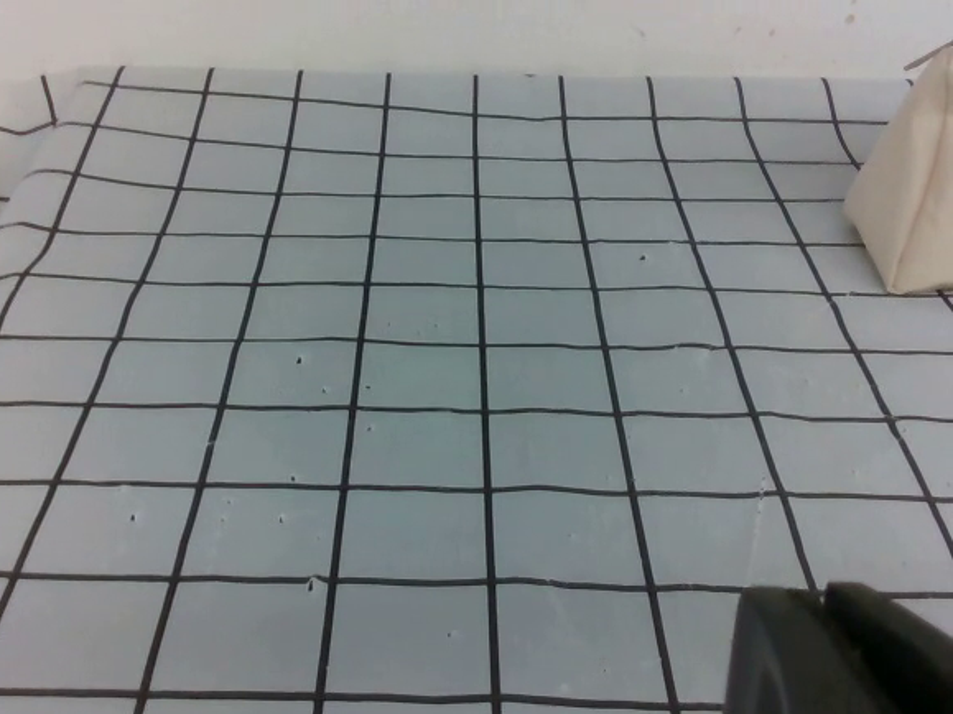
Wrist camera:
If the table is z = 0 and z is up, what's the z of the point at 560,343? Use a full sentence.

Relative to the table, the height of the point at 560,343 is 0.0 centimetres.

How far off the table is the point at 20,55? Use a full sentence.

Relative to the table, the height of the point at 20,55 is 1.5 centimetres.

